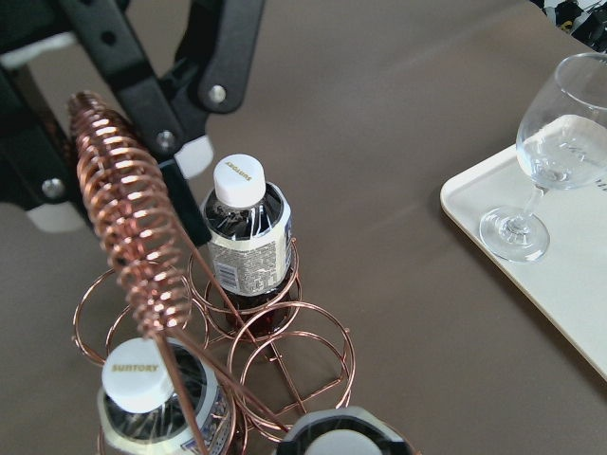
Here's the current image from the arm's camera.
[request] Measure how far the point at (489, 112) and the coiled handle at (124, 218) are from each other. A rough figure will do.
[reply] around 0.56 m
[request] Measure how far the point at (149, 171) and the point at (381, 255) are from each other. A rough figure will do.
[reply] around 0.37 m
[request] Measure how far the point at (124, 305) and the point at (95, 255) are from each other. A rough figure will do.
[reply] around 0.08 m
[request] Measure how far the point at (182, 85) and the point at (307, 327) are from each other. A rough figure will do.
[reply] around 0.34 m
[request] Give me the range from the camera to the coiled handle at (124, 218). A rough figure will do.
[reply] around 0.11 m
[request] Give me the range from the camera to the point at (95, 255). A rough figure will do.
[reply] around 0.49 m
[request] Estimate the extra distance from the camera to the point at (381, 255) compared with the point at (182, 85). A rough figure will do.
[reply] around 0.34 m
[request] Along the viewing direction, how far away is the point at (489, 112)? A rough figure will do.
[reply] around 0.57 m
